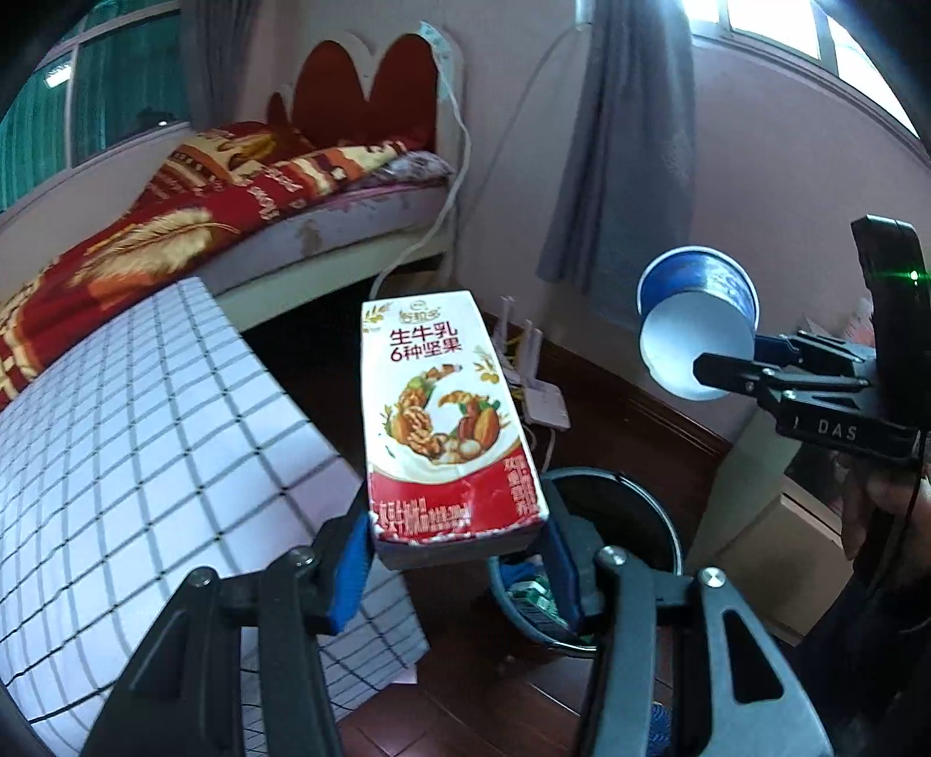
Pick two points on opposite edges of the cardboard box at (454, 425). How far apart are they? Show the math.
Real size ≈ 5.0 cm
Opposite edges: (365, 438), (518, 417)
Size in pixels = √((518 - 365)² + (438 - 417)²) = 154 px
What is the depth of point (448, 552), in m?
0.095
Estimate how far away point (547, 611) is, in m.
0.370
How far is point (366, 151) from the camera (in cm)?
67.0
